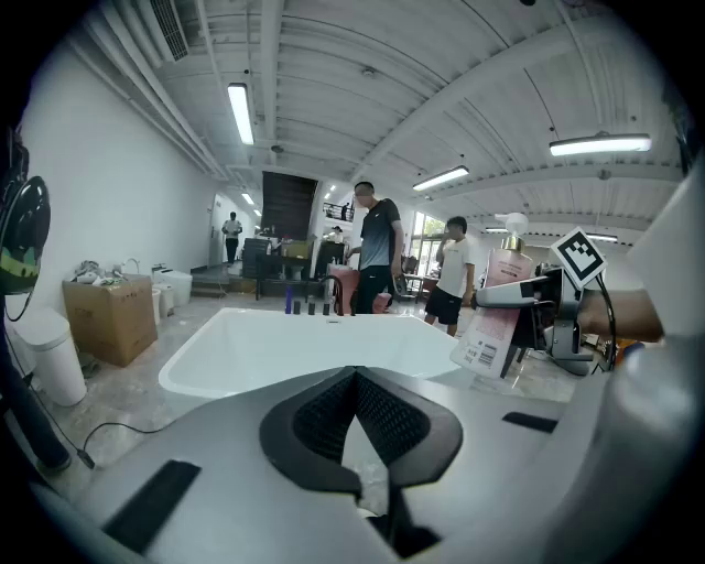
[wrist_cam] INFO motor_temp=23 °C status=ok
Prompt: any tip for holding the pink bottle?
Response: Grip the body, avoid pressing the pump

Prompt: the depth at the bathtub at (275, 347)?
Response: 1.00 m.

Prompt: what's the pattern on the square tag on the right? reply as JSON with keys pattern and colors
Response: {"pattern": "blocky fiducial marker", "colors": ["black", "white"]}

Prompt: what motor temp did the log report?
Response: 23 °C

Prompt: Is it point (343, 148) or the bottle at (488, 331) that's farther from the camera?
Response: Point (343, 148).

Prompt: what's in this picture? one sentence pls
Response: A fisheye view from a gripper in a white-ceilinged workshop or showroom, with a white bathtub ahead, a second gripper on the right holding a pink pump bottle, and several people in the background.

